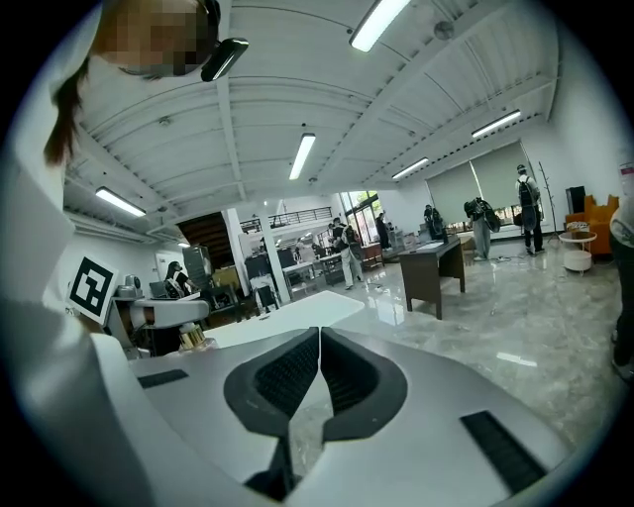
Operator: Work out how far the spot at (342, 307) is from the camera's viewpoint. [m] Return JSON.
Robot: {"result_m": 1.16}
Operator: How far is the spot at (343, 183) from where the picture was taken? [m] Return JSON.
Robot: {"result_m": 4.47}
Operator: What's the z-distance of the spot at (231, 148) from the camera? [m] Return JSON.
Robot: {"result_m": 1.68}
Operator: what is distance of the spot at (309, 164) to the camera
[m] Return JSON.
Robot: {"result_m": 3.04}
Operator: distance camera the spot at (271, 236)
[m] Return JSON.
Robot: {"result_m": 3.61}
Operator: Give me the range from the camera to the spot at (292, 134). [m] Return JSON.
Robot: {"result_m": 1.98}
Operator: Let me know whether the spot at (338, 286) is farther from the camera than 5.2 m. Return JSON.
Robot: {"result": false}
